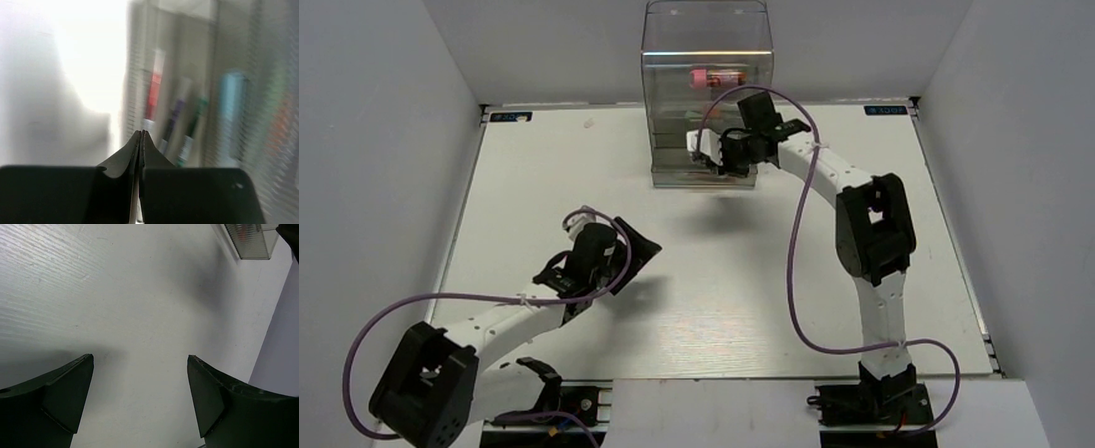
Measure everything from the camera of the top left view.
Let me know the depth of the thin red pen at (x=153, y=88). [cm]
About 23.5 cm.
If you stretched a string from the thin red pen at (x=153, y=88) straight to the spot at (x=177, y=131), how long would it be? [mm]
Roughly 68 mm in a straight line.
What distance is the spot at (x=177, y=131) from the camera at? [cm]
I'd estimate 25.3 cm.
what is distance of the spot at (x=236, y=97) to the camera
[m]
That's 0.228 m.
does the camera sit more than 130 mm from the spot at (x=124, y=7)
Yes
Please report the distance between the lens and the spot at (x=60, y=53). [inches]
Estimated at 7.6 in.
